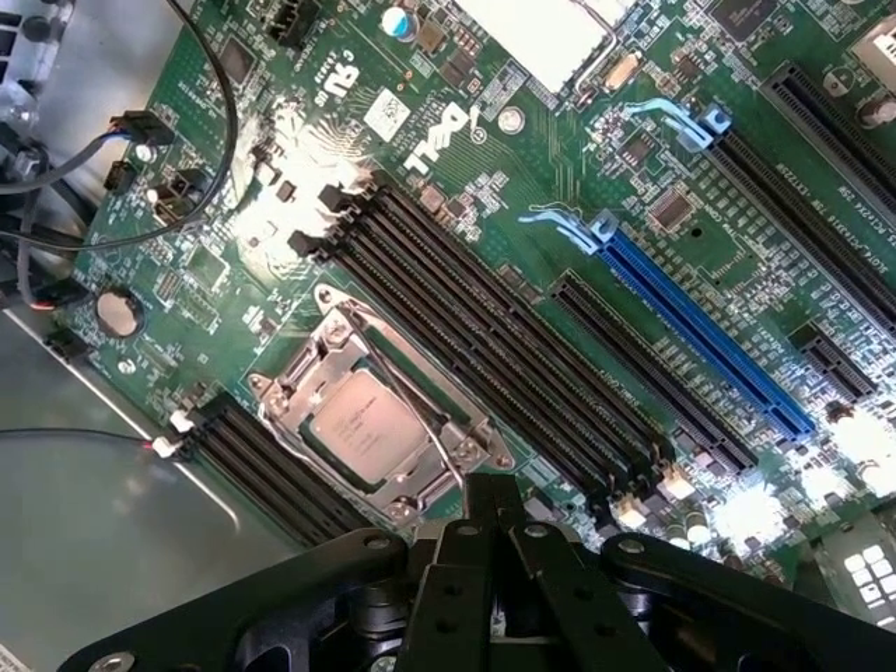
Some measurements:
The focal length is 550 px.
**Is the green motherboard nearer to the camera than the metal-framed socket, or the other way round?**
The green motherboard

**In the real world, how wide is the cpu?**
About 41 millimeters

